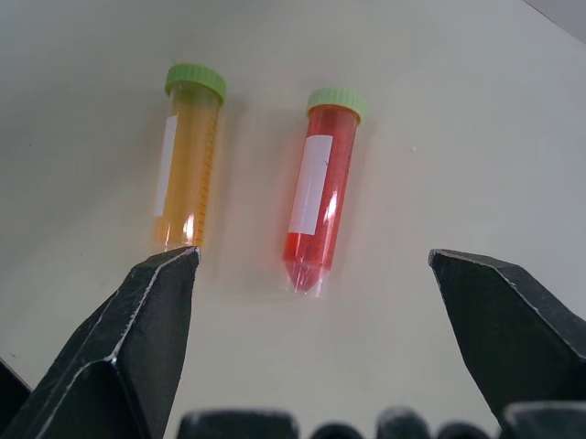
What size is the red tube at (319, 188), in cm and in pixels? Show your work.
True size ≈ 11.0 cm
Endpoints: (300, 292), (336, 105)
Apparent size = √((336 - 300)² + (292 - 105)²) = 190 px
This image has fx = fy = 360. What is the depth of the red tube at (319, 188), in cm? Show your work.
Distance from the camera = focal length · true size / apparent size = 360 · 11.0 / 190 = 20.8 cm
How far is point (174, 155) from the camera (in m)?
0.192
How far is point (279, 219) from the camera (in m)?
0.215
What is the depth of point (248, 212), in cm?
21.5
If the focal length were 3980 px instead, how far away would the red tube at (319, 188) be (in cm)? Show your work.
Distance from the camera = focal length · true size / apparent size = 3980 · 11.0 / 190 = 230.4 cm
